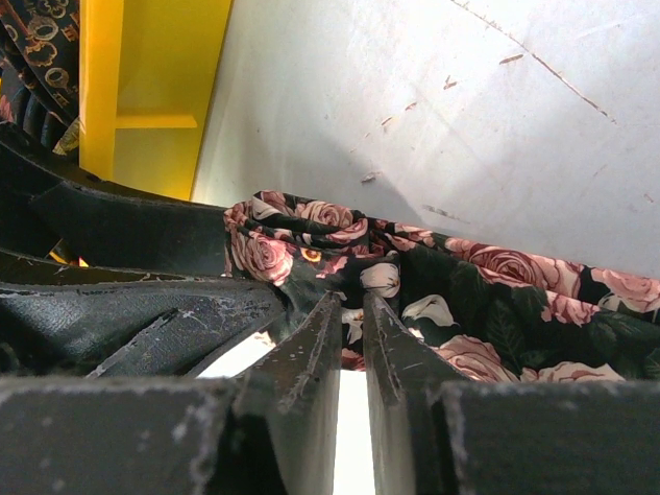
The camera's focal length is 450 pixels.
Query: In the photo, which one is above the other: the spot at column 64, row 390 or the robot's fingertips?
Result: The robot's fingertips
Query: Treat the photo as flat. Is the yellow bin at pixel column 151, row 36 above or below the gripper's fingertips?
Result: Above
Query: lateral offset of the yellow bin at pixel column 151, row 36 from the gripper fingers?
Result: Left by 8.2 centimeters
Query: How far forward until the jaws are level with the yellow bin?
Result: 10.1 centimeters
